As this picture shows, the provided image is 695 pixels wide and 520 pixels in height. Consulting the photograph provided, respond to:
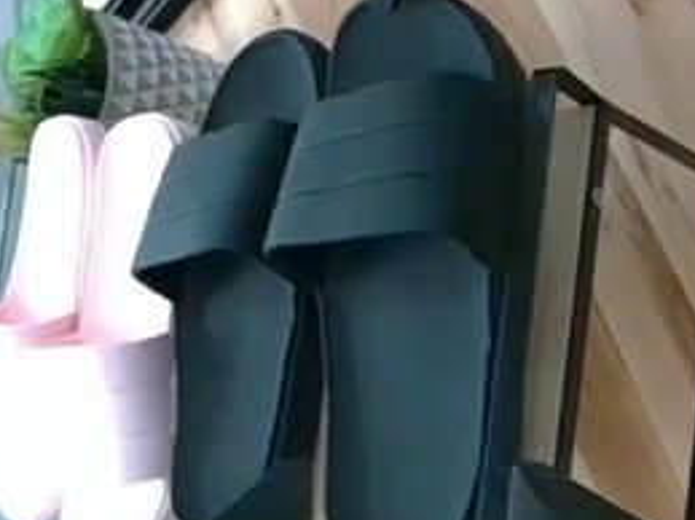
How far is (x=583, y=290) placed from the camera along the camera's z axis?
32.4 centimetres

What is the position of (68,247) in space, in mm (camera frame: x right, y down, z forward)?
(-164, -6, 515)

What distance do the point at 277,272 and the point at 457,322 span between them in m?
0.10

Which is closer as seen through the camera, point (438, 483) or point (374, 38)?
point (438, 483)

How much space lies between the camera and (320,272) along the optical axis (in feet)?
1.20

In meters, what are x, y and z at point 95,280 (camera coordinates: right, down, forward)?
(-0.144, 0.012, 0.499)

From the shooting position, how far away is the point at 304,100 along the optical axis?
15.31 inches

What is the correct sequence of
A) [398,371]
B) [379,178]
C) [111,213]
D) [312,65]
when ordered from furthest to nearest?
[111,213] → [312,65] → [398,371] → [379,178]

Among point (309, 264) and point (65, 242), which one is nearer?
point (309, 264)

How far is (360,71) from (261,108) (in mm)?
75

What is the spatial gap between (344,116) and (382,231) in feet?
0.17

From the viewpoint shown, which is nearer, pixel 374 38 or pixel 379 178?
pixel 379 178

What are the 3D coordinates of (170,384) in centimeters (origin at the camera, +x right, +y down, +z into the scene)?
(-8.8, 6.2, 42.7)

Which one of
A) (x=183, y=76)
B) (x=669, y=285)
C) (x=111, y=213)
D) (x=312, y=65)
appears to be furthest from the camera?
(x=183, y=76)

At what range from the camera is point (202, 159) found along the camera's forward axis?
39.3 cm

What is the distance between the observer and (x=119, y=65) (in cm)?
62.6

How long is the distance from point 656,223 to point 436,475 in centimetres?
22.0

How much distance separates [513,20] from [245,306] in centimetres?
26.9

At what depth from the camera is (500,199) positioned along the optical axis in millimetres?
291

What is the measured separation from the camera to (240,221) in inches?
14.32

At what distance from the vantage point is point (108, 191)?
49.9 cm

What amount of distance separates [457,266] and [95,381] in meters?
0.20

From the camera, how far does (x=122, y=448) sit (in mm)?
419
